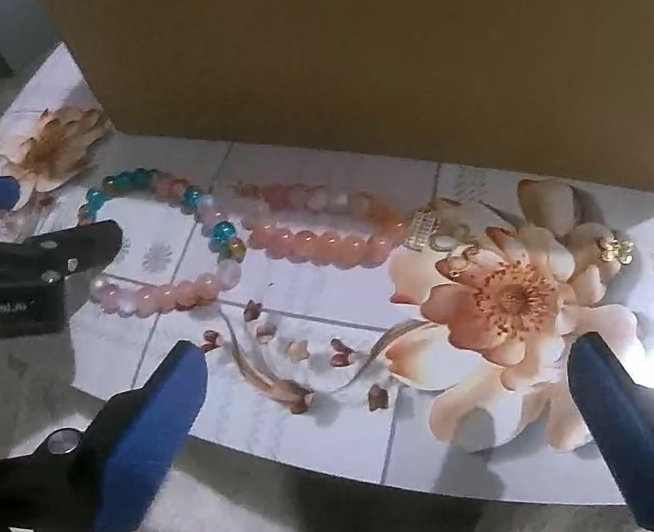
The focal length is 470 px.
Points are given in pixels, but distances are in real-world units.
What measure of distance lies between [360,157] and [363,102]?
1.18 inches

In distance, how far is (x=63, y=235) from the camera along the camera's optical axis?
0.544ft

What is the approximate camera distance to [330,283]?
0.177 meters

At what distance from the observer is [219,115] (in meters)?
0.208

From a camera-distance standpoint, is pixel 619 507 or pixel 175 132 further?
pixel 175 132

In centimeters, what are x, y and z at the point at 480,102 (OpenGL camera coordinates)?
(5.6, 6.0, -16.0)

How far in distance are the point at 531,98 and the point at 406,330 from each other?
0.313 feet

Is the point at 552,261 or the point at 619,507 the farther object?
the point at 552,261

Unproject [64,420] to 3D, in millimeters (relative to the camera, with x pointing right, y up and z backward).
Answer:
(-112, -67, -170)

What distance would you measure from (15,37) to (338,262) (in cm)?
160.0

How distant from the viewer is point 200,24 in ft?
0.538

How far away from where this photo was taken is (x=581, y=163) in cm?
16.8

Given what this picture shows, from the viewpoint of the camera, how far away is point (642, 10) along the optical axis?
0.341 ft

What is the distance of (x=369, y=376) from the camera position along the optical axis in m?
0.157

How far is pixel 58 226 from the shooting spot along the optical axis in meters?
0.221

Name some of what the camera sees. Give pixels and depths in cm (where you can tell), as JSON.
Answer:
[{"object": "small gold earring", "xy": [616, 251], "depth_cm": 15.8}, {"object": "box", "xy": [412, 33], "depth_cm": 14.3}, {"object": "pink-orange bead bracelet", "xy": [313, 239]}]

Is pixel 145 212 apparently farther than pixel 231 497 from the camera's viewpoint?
Yes

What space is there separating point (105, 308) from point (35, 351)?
4.6 cm
